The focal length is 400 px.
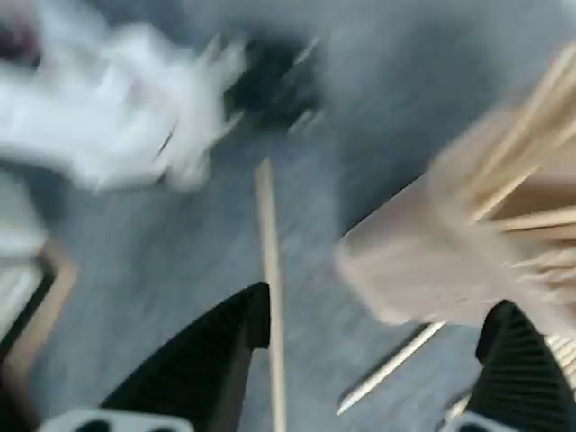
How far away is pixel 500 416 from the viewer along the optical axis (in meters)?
0.077

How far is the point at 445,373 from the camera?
0.881 ft

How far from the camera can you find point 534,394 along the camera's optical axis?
83mm

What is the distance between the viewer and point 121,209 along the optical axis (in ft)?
0.834

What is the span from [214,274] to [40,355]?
0.106m

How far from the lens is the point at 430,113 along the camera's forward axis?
1.010ft

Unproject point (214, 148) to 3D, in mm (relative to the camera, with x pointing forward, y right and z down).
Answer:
(273, -56, -45)

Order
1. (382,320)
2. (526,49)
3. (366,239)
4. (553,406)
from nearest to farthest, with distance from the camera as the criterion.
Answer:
(553,406), (366,239), (382,320), (526,49)

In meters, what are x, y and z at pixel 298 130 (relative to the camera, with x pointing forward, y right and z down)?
(0.286, 0.000, -0.060)

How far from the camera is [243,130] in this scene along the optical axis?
10.98 inches

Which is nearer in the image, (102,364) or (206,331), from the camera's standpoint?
(206,331)

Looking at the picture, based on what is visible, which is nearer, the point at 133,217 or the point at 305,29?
the point at 133,217

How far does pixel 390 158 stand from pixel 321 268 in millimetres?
95

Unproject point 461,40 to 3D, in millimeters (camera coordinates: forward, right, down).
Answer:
(329, 131, -142)

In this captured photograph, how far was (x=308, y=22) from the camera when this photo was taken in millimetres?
307

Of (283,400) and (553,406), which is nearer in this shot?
(553,406)

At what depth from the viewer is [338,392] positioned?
0.255 metres

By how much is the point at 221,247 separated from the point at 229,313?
156 millimetres

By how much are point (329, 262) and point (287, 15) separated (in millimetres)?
187

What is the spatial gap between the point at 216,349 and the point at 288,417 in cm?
17.9

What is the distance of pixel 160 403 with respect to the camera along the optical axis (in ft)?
0.260

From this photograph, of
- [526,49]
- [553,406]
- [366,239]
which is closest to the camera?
[553,406]

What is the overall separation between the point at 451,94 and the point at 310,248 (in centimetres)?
16.6
